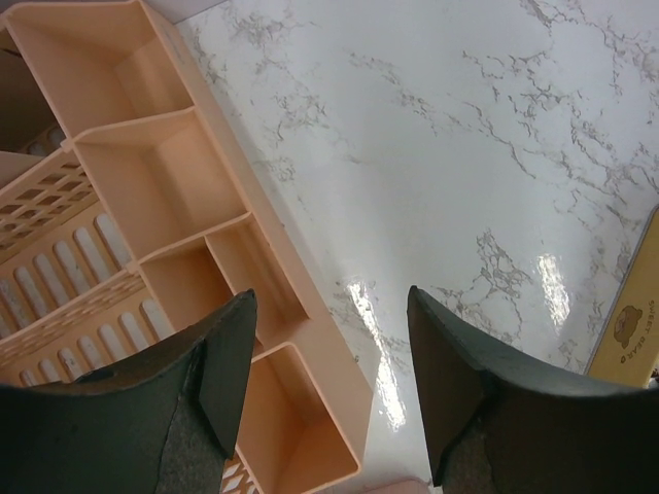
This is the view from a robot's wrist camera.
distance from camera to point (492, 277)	28 cm
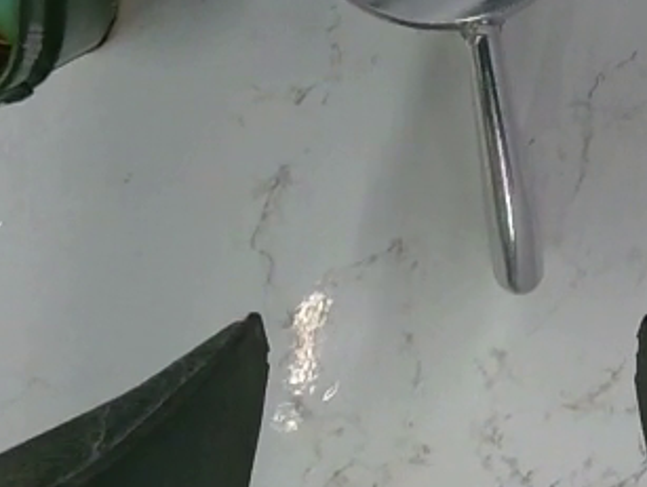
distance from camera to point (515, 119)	18 cm
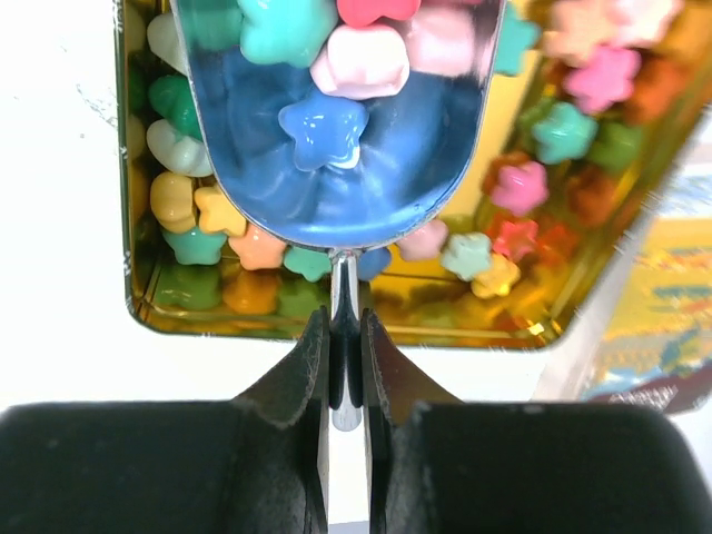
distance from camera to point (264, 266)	18 cm
